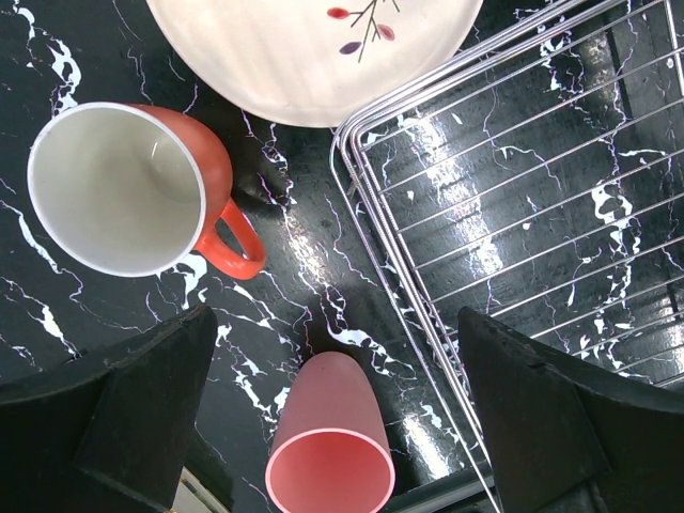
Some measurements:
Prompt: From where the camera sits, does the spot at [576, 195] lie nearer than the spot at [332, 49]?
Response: no

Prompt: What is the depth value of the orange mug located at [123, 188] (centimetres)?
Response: Around 25.3 cm.

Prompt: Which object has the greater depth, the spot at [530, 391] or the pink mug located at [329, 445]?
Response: That's the pink mug located at [329, 445].

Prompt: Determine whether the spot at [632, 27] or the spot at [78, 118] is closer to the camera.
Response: The spot at [78, 118], I think.

